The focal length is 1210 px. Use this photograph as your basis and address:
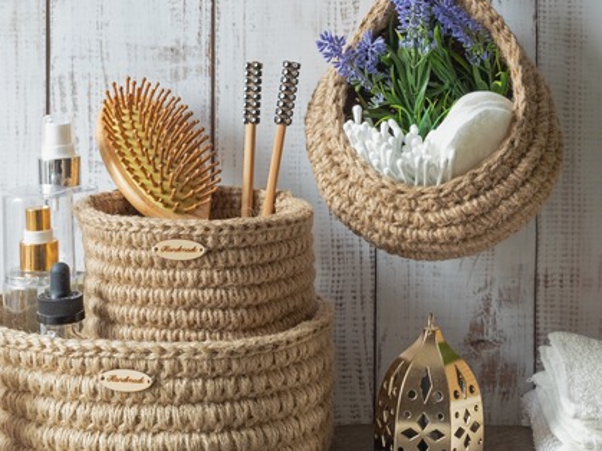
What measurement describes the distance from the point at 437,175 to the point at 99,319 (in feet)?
0.96

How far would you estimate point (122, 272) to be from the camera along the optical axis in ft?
3.13

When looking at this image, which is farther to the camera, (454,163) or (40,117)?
(40,117)

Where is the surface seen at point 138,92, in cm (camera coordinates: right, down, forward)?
(-14, -11, 105)

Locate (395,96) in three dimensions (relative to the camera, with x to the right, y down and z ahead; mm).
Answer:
(80, -108, 1016)

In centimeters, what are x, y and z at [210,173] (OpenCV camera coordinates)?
(-9, -5, 116)

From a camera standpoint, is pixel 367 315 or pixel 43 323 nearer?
pixel 43 323

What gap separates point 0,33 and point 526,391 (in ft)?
1.98

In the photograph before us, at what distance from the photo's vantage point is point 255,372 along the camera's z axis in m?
0.93

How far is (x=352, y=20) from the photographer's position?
3.70ft

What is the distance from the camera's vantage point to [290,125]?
1.14 meters

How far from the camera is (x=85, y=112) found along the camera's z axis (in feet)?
3.79

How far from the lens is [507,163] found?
38.3 inches

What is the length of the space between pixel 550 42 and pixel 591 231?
0.18 m

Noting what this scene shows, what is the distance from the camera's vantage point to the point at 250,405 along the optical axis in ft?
3.06

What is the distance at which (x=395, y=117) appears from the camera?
3.33ft

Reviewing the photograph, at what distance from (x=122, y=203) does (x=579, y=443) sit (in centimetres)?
44

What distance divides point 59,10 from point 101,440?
0.43 metres

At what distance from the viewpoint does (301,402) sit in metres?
0.96

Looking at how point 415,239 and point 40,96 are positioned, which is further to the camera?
point 40,96

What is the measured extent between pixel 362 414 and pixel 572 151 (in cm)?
32
